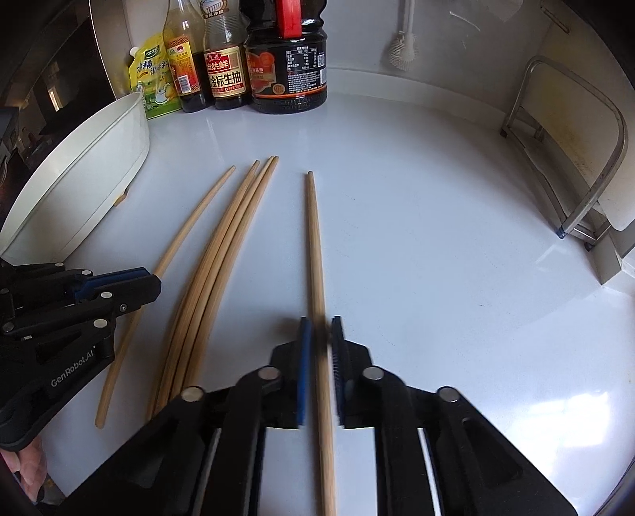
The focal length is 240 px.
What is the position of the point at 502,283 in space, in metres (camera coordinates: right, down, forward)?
(0.133, 0.010, 0.141)

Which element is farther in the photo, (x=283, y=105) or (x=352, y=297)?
(x=283, y=105)

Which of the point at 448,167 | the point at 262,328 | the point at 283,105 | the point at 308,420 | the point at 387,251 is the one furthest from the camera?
the point at 283,105

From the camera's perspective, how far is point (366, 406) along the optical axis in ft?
0.23

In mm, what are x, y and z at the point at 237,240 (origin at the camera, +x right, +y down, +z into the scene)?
(-54, -20, 154)

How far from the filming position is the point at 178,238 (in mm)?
160

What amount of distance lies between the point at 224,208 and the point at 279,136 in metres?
0.11

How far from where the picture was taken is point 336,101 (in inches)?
10.98

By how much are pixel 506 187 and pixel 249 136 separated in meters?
0.29

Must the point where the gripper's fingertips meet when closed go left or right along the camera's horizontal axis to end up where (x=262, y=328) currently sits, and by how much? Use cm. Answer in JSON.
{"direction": "left", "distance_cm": 3.2}

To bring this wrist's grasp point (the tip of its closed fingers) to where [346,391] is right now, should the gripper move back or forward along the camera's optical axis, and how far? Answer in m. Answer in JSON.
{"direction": "back", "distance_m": 0.055}

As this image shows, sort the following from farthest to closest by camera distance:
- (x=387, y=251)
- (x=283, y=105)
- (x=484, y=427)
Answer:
(x=283, y=105), (x=387, y=251), (x=484, y=427)

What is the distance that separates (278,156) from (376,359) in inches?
7.45

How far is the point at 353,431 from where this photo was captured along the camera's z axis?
102 millimetres

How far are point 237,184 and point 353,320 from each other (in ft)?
0.47

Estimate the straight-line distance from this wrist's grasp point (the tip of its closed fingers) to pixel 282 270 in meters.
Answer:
0.05

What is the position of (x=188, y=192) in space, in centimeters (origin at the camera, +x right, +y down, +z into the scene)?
(-11.6, -7.0, 18.8)

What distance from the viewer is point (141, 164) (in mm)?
207

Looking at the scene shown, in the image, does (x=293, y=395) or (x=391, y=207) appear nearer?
(x=293, y=395)

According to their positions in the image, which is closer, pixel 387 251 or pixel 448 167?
pixel 387 251

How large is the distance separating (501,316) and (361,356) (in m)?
0.11

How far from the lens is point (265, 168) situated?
19.1 cm

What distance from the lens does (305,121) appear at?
0.802ft

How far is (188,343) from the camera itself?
120 mm

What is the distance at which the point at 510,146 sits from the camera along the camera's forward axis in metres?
0.25

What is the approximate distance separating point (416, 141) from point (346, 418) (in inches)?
10.47

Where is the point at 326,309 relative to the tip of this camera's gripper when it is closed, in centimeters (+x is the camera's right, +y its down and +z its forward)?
(0.3, -1.5, 0.6)
